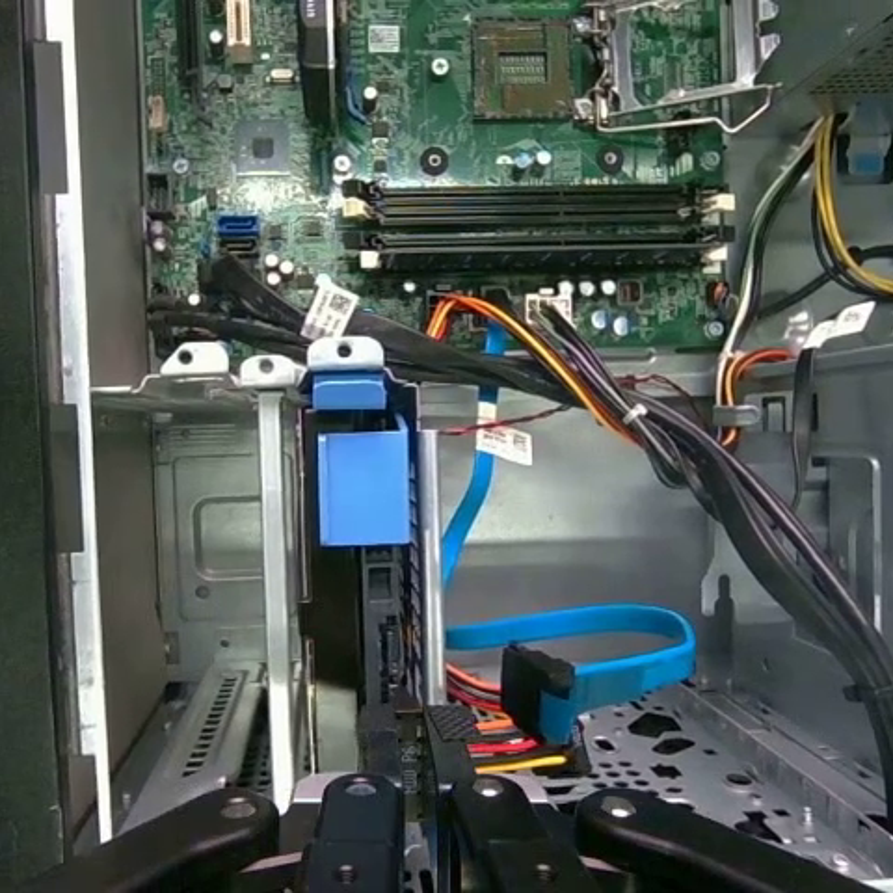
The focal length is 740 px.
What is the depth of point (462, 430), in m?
0.27
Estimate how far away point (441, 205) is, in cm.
30.4
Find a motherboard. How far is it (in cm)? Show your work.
Location: (402, 149)
Endpoints: (147, 174), (722, 174)
Size in pixels = 722 - 147 = 575 px
Actual size ~ 24.3 cm
Depth = focal length * actual size / size in pixels = 740 * 24.3 / 575 = 31.3 cm
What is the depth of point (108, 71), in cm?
25.8
